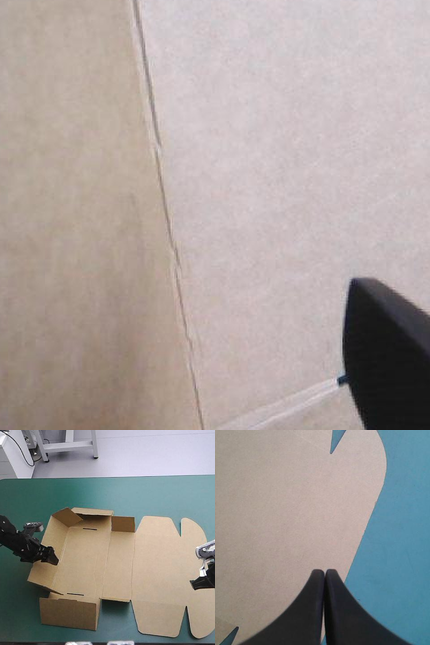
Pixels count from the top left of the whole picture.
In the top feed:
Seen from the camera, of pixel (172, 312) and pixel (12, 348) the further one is pixel (172, 312).
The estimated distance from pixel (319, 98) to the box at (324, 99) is 0.2 cm.
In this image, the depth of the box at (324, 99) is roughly 19.6 cm.
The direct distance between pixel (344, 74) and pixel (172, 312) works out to 9.9 cm.
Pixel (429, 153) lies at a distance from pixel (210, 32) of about 10.5 cm.
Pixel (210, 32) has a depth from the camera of 17.0 cm.
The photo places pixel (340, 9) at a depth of 18.9 cm.
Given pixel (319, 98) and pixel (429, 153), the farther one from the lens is pixel (429, 153).
